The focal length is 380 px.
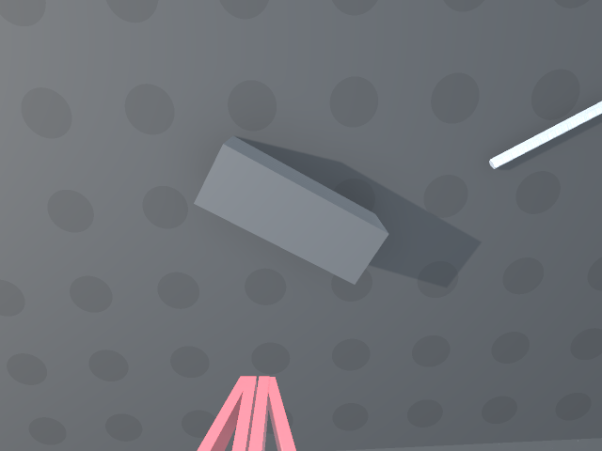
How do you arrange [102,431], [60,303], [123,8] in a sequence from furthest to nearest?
[102,431] > [60,303] > [123,8]

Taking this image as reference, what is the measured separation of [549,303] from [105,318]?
1.023 feet

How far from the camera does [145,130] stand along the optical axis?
225mm

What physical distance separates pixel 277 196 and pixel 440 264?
12.8cm

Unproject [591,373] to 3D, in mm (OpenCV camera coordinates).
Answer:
(222, 113, 293)

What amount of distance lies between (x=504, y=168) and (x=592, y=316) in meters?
0.136

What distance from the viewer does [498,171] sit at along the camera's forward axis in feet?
0.783

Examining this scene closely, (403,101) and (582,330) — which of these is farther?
(582,330)

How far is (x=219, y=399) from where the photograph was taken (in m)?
0.293

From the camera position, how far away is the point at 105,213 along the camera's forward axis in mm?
241

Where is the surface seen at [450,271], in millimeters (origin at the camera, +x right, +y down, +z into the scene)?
(101, 31, 261)

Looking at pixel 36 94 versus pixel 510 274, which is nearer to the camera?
pixel 36 94

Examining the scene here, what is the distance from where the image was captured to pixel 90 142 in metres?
0.227

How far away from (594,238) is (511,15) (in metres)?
0.154

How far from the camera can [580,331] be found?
0.280 metres

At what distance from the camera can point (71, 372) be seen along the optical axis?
0.281 metres

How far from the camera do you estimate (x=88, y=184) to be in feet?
0.771

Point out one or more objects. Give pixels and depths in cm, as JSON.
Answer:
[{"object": "block", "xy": [291, 210], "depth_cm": 20.6}]
